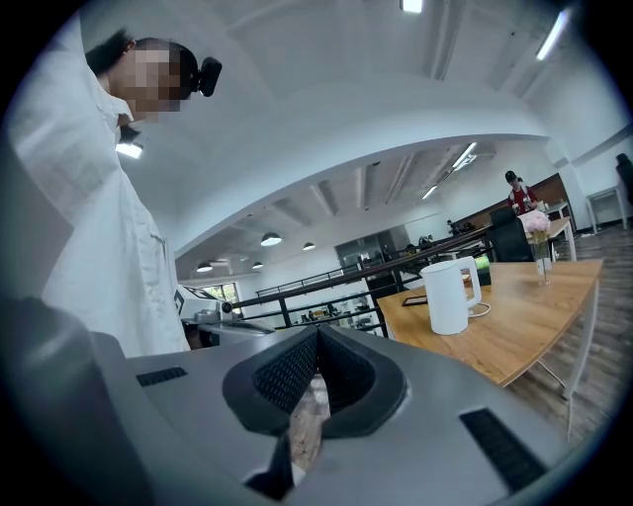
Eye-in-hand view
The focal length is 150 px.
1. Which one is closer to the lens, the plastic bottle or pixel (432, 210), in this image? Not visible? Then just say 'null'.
null
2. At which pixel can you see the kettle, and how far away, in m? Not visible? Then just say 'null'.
(448, 295), 0.40 metres
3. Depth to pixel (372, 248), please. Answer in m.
Roughly 5.96 metres
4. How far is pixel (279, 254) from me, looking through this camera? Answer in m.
Roughly 6.67 metres
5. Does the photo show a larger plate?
No
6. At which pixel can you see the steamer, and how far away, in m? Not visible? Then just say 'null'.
null
